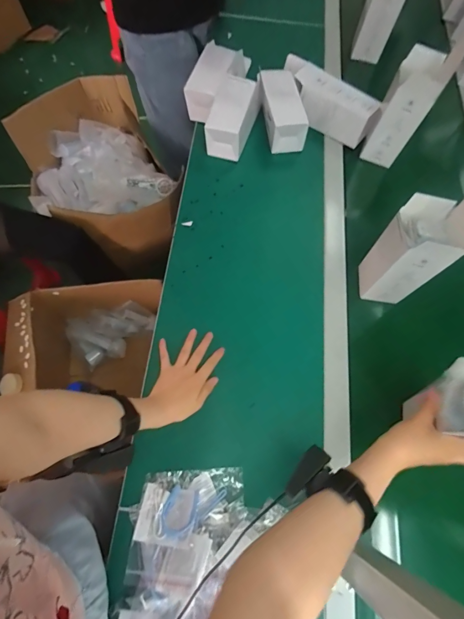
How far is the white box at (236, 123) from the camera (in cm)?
74.4
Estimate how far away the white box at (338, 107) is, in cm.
76.8
